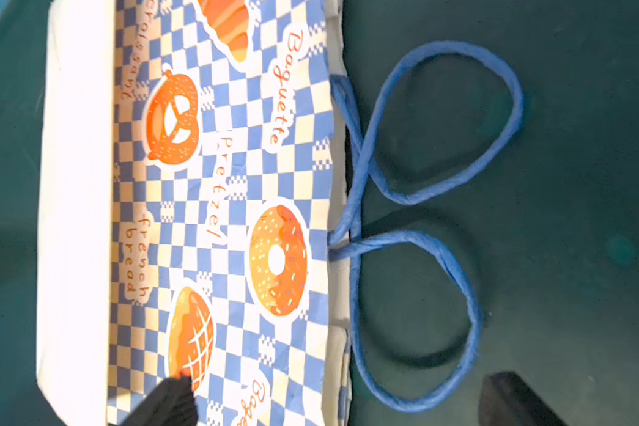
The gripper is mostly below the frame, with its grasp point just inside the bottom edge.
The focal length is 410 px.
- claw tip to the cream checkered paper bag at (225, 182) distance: 6 inches
